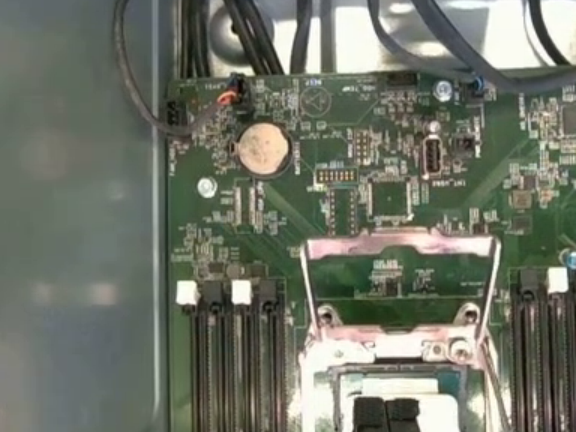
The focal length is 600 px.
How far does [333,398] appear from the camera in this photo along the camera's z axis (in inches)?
8.86

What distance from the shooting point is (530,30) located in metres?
0.234

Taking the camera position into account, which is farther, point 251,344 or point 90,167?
point 251,344

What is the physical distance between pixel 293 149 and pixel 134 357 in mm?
96

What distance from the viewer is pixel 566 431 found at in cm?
21.6

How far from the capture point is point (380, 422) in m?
0.144

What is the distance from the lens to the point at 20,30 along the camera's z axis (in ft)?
0.481

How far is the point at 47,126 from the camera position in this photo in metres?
0.160

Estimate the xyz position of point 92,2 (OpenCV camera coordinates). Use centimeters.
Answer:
(-6.0, -6.6, 18.7)

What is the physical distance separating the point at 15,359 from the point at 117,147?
0.080 metres

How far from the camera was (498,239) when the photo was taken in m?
0.223

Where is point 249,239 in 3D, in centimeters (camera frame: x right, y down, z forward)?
(-1.5, 0.9, 23.9)

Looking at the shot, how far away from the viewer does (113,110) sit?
20.1cm

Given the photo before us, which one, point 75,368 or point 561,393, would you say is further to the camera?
point 561,393

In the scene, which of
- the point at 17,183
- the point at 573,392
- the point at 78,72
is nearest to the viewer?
the point at 17,183

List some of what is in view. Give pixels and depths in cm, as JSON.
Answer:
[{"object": "cpu cover", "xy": [401, 243], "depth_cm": 22.9}]

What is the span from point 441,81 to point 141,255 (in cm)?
13.1

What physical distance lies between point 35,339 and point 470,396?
15.2cm
